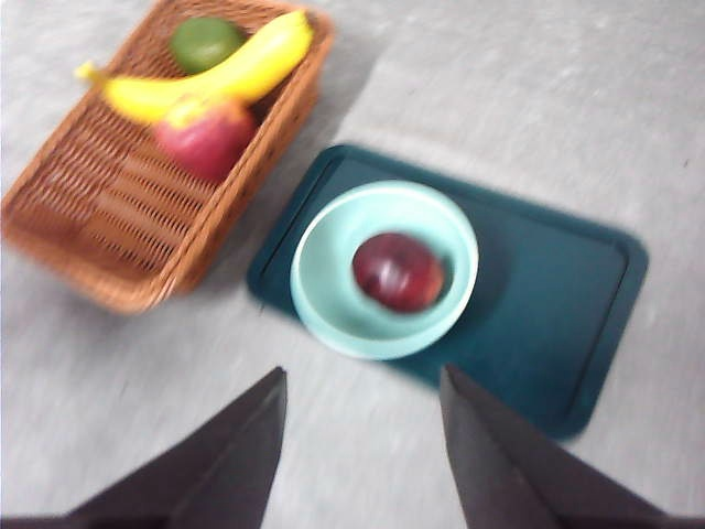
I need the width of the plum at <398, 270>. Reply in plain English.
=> The estimated width of the plum at <398, 270> is 6.1 centimeters.
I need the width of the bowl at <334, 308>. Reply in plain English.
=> The estimated width of the bowl at <334, 308> is 11.8 centimeters.
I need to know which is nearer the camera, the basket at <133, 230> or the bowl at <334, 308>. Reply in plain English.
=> Of the two, the basket at <133, 230> and the bowl at <334, 308>, the one nearest the camera is the bowl.
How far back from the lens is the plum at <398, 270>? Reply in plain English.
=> From the viewpoint of this photo, the plum at <398, 270> is 31.2 centimeters away.
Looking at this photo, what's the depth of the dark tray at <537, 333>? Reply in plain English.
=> The depth at the dark tray at <537, 333> is 33.7 centimeters.
